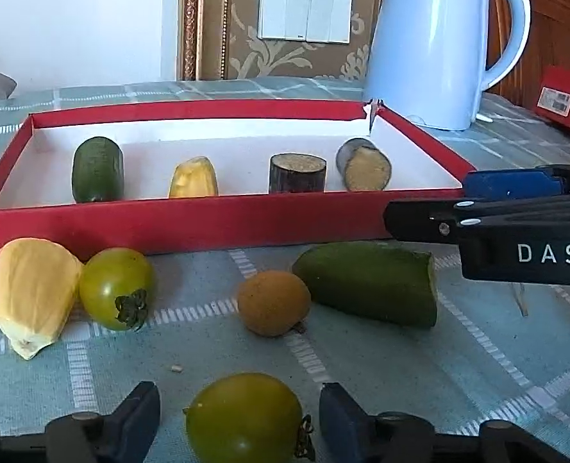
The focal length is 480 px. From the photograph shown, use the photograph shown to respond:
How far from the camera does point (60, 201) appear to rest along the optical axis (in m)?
0.288

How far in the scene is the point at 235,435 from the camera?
0.124 metres

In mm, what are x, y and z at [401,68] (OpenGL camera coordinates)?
(145, 201, -558)

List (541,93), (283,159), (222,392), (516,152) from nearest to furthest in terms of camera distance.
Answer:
(222,392)
(283,159)
(516,152)
(541,93)

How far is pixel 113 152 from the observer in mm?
289

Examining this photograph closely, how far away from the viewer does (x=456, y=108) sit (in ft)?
1.862

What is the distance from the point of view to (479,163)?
18.54 inches

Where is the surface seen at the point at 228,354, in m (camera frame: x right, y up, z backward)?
(-0.023, -0.050, -0.191)

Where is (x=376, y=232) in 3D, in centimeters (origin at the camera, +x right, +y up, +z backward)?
(5.4, 0.0, -28.2)

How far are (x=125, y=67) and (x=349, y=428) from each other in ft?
2.533

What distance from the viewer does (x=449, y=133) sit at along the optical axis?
1.839ft

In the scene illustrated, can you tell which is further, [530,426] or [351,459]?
[530,426]

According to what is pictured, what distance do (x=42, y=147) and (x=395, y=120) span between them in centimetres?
30.8

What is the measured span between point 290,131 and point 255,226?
0.200 metres

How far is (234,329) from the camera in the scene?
206 millimetres

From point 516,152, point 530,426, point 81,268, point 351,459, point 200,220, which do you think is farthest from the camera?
point 516,152

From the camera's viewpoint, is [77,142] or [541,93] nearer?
[77,142]

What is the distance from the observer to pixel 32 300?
0.163 meters

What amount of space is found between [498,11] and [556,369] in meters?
0.919

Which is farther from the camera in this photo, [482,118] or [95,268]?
[482,118]

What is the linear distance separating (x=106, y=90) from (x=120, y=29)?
210mm

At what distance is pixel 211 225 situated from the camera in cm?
24.5

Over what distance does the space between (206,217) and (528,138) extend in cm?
56.3
